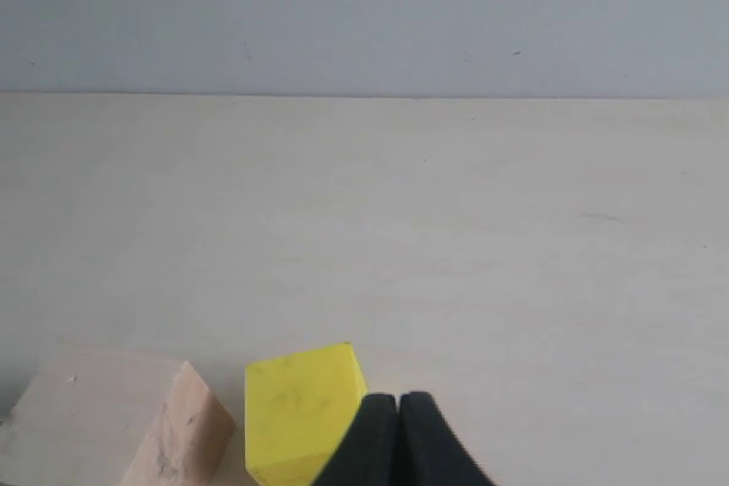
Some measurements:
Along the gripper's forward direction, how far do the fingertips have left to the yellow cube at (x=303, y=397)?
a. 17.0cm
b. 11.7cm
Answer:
a. 17.0cm
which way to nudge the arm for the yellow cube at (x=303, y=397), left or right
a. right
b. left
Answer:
b. left
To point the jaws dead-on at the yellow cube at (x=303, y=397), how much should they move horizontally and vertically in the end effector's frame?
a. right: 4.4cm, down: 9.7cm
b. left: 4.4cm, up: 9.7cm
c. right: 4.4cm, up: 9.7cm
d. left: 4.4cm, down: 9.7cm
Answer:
d. left: 4.4cm, down: 9.7cm
